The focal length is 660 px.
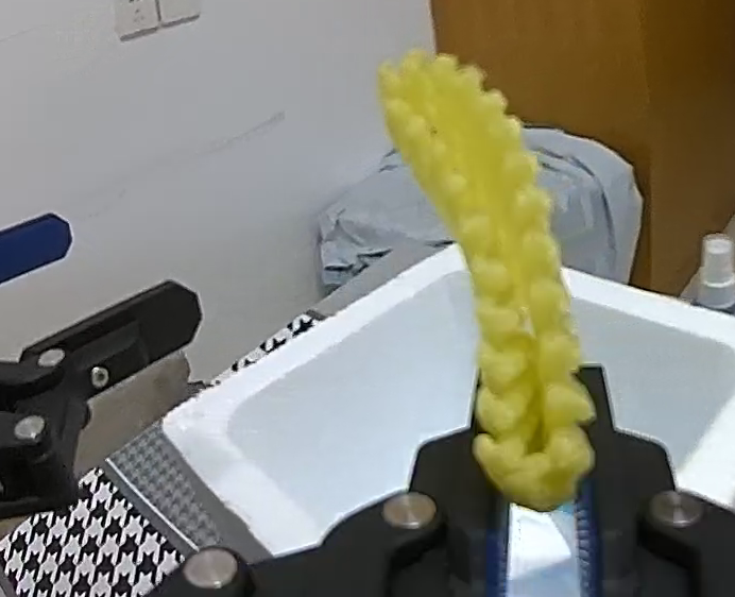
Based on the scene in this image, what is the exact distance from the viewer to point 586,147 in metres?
1.36

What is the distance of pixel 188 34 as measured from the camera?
1127 millimetres

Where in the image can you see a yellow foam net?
[507,279]

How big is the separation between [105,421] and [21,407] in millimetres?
1171

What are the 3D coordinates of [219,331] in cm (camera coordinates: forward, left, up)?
(136.3, 31.7, -7.5)

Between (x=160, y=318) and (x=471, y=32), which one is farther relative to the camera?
(x=471, y=32)

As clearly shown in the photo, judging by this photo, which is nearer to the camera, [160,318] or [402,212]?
[160,318]

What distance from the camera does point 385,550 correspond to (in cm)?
7.4

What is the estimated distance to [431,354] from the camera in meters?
0.30

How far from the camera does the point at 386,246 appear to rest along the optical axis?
1.31 m

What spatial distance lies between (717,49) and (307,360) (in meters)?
1.80

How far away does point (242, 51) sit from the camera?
1223 millimetres

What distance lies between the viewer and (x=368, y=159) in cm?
154.1

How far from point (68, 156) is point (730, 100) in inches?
72.31

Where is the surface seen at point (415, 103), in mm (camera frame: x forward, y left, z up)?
(100, -7, 31)

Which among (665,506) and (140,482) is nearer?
(665,506)

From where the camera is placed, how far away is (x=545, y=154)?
138.7 centimetres

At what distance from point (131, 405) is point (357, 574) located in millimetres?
1271
